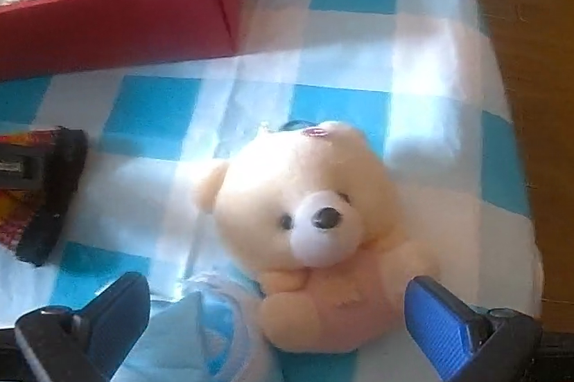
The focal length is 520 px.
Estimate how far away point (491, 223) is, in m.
0.252
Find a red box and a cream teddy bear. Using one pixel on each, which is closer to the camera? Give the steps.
Red box: at (181, 15), depth: about 27.6 cm
Cream teddy bear: at (304, 206), depth: about 20.4 cm
Comparison: 20.4 < 27.6
Answer: cream teddy bear
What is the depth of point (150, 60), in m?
0.315
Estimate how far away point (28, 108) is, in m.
0.318
